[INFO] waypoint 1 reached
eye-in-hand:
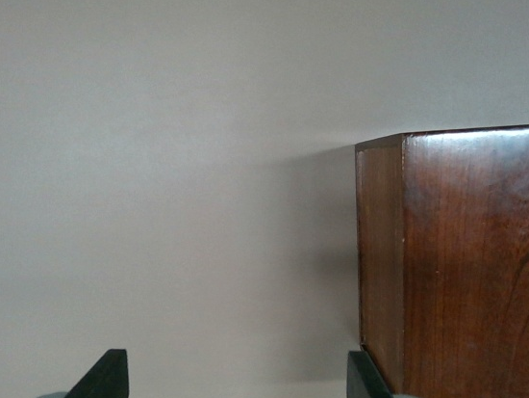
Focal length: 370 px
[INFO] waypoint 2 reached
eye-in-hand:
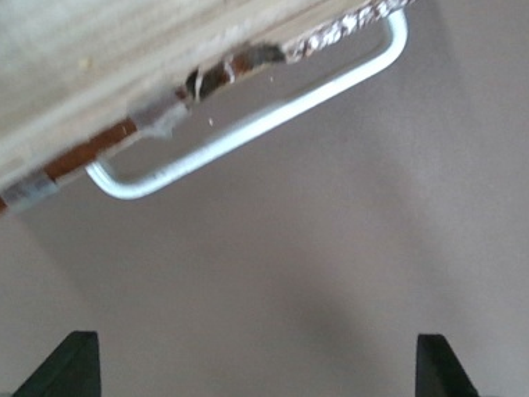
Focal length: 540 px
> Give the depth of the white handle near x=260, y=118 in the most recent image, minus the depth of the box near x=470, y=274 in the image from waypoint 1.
-15.0 cm
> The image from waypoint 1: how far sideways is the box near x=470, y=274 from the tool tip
right 24.1 cm
